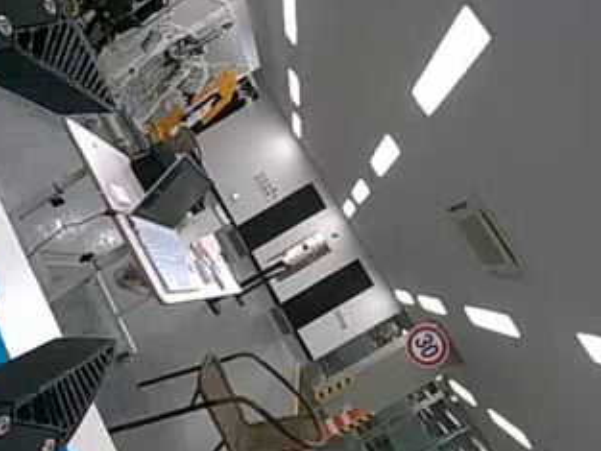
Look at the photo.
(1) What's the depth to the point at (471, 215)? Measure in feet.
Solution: 13 ft
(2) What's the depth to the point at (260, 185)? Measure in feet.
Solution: 28 ft
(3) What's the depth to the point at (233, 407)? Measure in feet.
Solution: 6 ft
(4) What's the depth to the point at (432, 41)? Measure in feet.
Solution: 10 ft
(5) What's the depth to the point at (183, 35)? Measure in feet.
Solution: 15 ft
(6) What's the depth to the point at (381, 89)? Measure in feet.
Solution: 15 ft
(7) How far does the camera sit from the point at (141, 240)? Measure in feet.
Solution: 4 ft
